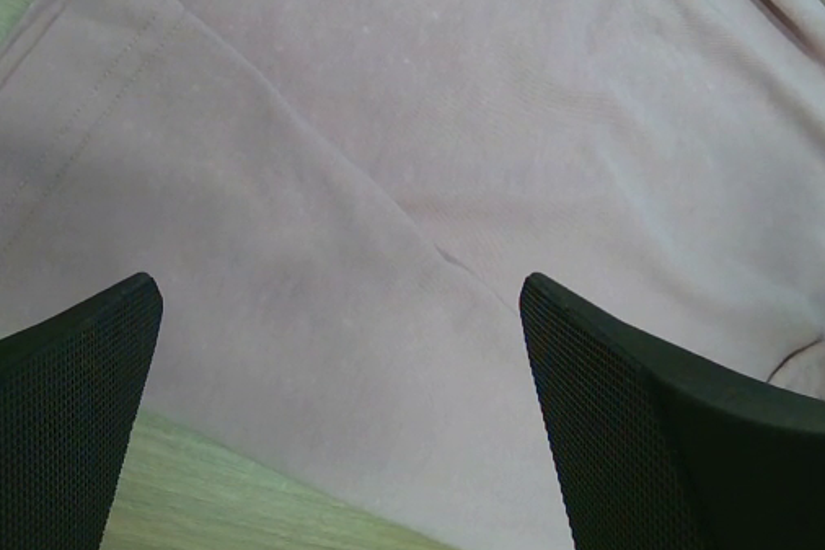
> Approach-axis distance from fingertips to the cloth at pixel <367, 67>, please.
about 11 centimeters
